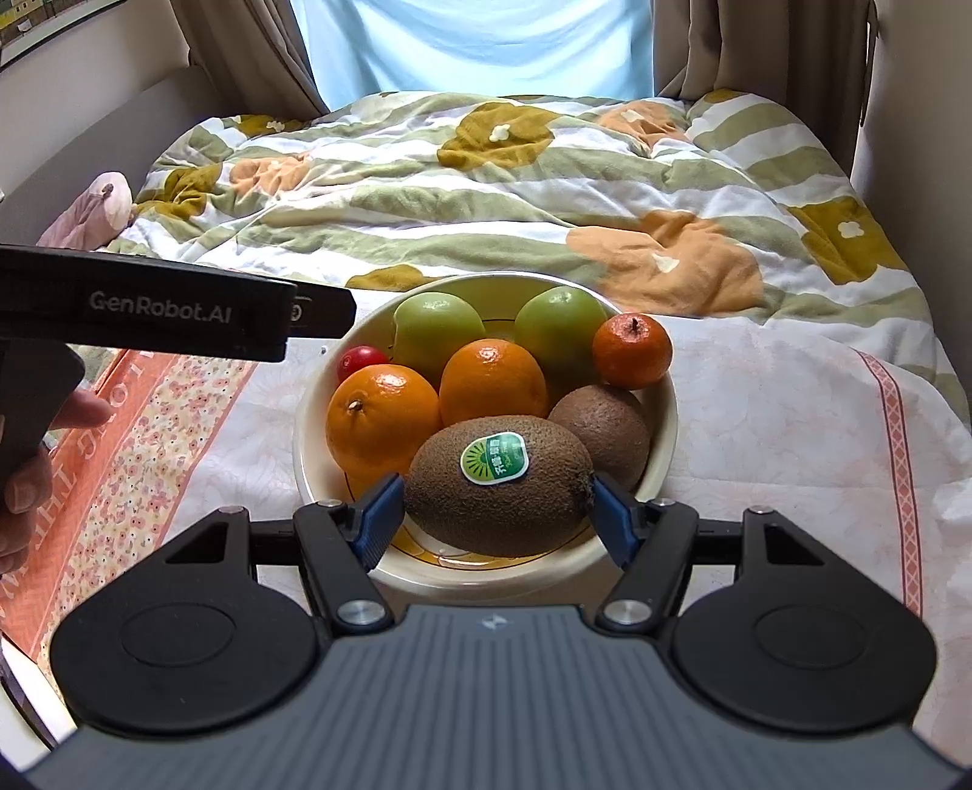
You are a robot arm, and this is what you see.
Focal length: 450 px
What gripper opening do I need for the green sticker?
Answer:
1.9 cm
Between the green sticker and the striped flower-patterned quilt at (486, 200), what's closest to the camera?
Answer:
The green sticker
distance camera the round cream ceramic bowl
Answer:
20.3 cm
